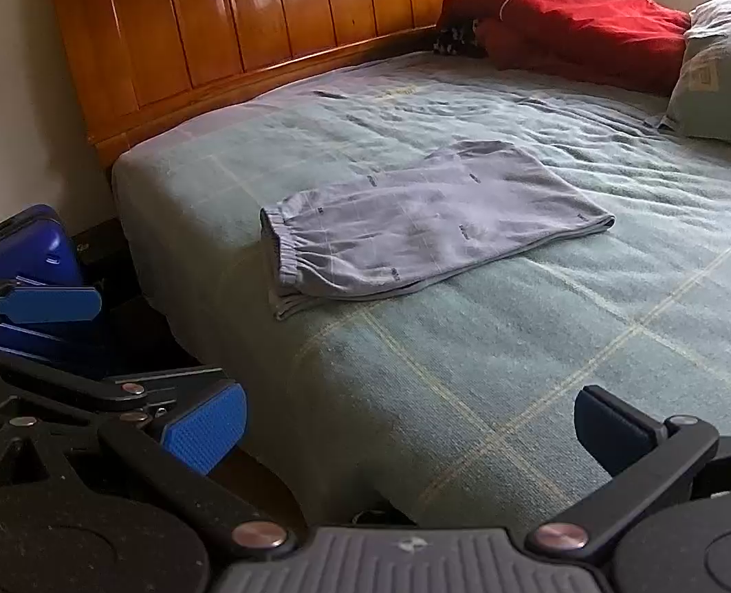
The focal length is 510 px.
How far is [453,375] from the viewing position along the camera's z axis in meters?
0.339

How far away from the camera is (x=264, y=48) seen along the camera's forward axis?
3.439ft

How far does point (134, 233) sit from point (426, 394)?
27.52 inches

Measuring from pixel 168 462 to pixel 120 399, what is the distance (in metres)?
0.068

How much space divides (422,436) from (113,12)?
997 mm

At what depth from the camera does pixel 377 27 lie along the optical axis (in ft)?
3.885

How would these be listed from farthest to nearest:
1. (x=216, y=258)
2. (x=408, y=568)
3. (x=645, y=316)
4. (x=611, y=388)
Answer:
1. (x=216, y=258)
2. (x=645, y=316)
3. (x=611, y=388)
4. (x=408, y=568)

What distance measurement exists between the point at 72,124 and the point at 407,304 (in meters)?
0.965

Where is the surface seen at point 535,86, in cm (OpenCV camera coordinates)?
(32.8, -41.1, 90.3)

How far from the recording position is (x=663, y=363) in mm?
305

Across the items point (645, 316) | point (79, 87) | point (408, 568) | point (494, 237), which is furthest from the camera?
point (79, 87)

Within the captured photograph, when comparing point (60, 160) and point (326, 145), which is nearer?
point (326, 145)

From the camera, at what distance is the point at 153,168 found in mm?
774

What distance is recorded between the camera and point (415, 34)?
1.252 metres

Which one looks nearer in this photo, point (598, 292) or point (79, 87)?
point (598, 292)

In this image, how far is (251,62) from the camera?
104.3 centimetres

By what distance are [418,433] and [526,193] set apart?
0.989 ft

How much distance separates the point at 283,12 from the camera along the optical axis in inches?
40.78

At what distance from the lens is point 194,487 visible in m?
0.073

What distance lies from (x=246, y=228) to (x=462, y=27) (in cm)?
92.0

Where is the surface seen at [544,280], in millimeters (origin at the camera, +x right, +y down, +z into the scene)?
(144, -12, 396)

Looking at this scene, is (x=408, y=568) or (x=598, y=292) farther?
(x=598, y=292)

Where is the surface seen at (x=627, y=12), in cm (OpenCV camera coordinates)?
(59.3, -65.3, 93.3)
